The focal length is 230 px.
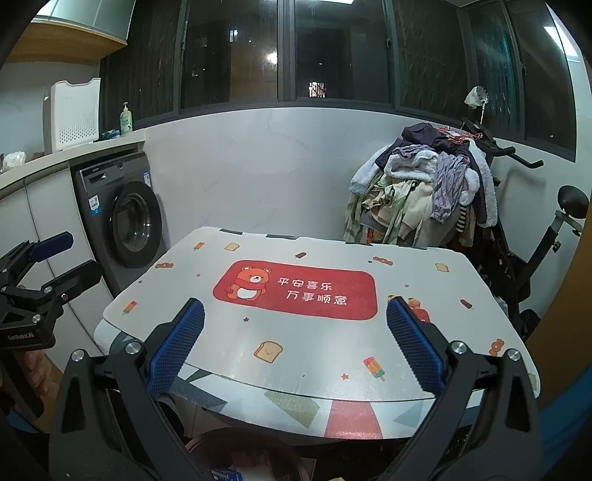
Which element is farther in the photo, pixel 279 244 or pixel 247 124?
pixel 247 124

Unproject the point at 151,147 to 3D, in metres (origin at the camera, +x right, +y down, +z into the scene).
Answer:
(-0.914, -0.572, 1.152)

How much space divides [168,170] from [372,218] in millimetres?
1231

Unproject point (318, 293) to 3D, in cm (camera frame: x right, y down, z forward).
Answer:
(5.0, 12.8, 50.8)

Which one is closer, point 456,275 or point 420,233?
point 456,275

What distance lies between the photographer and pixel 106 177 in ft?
2.565

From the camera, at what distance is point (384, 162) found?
100.6 cm

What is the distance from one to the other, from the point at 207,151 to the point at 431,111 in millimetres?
1612

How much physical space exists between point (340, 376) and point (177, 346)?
31.9 cm

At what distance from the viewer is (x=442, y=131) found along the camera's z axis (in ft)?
2.901

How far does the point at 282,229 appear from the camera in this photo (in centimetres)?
144.5

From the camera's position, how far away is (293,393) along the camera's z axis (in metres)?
0.290

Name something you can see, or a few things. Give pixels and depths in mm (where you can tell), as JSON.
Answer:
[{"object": "brown trash bin", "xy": [244, 459]}, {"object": "blue wrapper", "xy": [226, 474]}, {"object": "soap bottle", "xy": [126, 120], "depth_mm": 1060}, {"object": "grey washing machine", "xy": [126, 222], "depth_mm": 1065}, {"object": "white basket", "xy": [74, 115]}]

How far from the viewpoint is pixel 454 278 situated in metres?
0.520

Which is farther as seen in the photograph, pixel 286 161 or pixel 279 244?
pixel 286 161

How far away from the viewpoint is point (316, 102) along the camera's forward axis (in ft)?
3.936

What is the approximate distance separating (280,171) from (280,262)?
80.4 centimetres

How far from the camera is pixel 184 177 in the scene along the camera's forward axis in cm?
126.0
